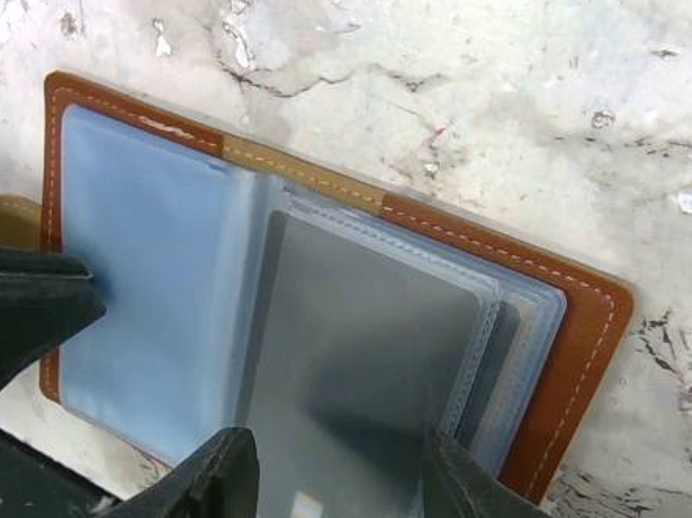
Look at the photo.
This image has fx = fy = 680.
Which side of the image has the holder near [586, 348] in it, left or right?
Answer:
right
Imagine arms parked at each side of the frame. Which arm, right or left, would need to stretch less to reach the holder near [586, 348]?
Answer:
right
